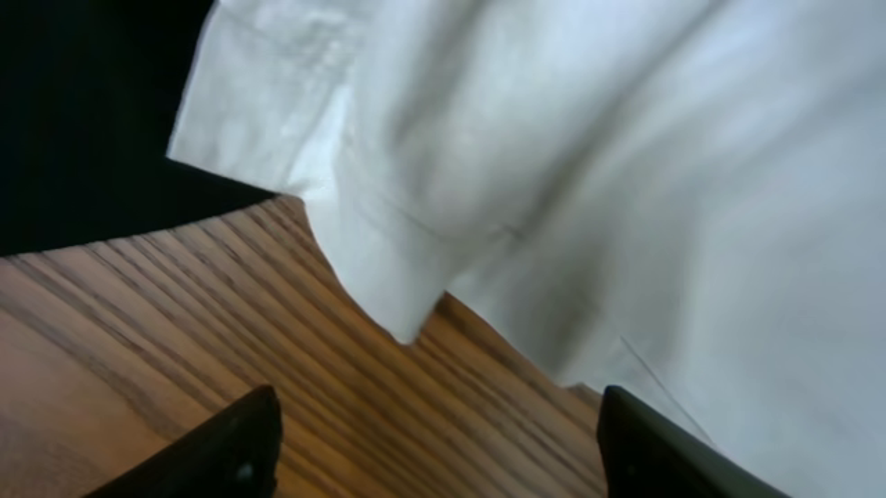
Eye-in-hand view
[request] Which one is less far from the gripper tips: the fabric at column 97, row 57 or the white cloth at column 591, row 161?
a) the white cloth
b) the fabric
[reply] a)
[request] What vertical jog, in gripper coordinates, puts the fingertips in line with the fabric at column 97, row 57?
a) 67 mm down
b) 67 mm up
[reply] b)
